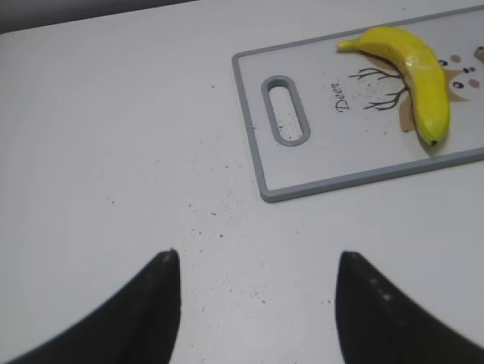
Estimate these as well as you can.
how far ahead of the gripper tips is the cutting board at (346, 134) along its axis
I need it in inches.
Answer: 12.6 in
The cutting board: left or right of the hand?
Answer: Right
